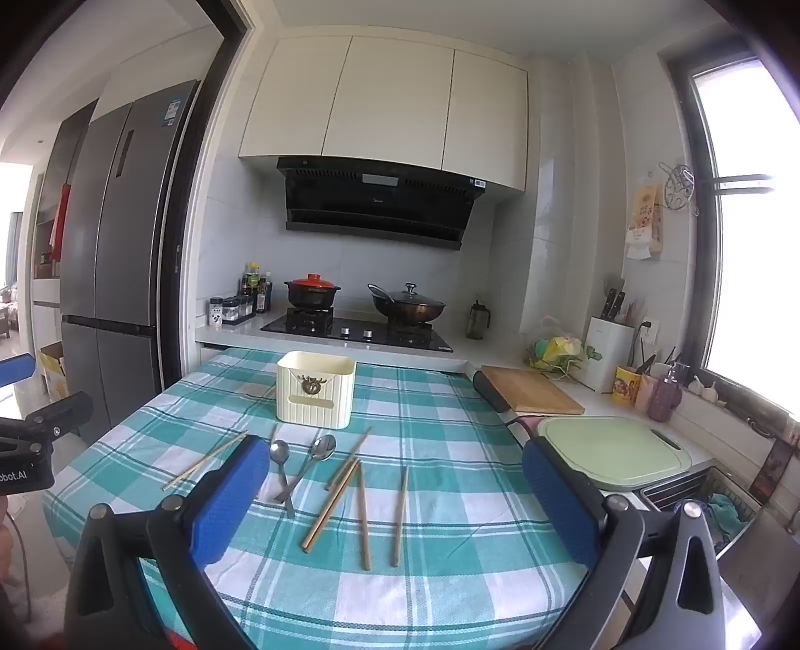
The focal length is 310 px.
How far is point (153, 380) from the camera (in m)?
0.965
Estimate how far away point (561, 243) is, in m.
1.089
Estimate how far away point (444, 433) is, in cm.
67.1
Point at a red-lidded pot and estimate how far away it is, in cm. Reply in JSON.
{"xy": [312, 292], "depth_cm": 122.8}
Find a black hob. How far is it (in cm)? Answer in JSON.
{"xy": [298, 321], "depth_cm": 125.0}
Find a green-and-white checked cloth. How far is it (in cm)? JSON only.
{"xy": [484, 574], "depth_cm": 29.8}
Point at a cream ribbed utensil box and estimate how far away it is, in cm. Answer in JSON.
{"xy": [315, 384], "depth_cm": 59.8}
